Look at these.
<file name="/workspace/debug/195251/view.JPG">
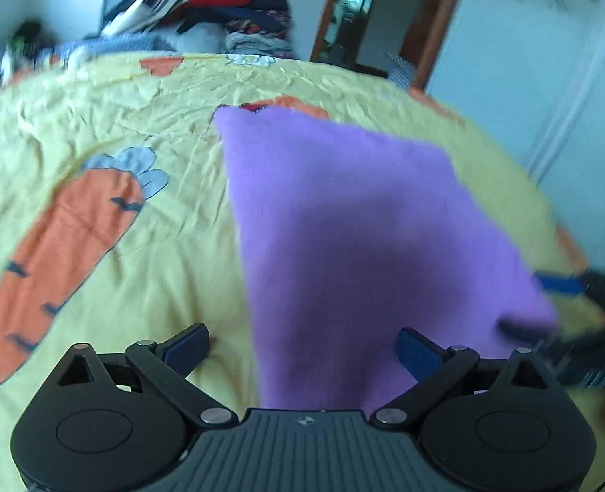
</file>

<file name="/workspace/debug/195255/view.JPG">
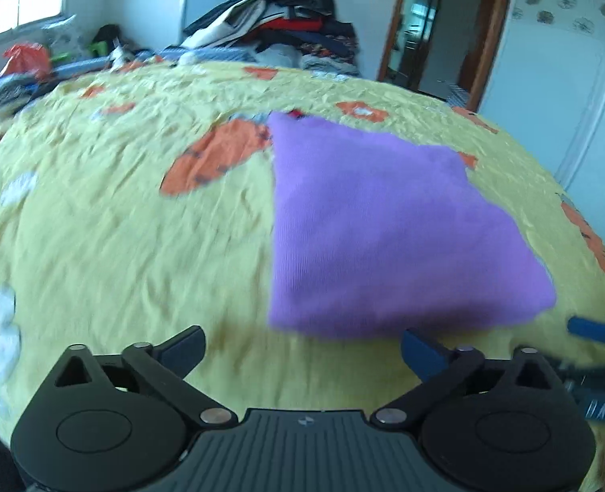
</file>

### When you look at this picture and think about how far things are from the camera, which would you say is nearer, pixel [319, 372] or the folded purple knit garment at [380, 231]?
pixel [319, 372]

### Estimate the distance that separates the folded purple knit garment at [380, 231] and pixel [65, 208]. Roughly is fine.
about 27 cm

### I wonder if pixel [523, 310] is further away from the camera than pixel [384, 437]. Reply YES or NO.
YES

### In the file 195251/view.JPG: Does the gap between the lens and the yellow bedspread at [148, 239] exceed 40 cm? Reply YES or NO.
NO

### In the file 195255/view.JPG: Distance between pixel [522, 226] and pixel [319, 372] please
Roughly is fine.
about 28 cm

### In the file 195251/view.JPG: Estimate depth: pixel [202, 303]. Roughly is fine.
about 15 cm

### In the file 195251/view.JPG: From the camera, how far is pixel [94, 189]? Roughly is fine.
about 19 cm

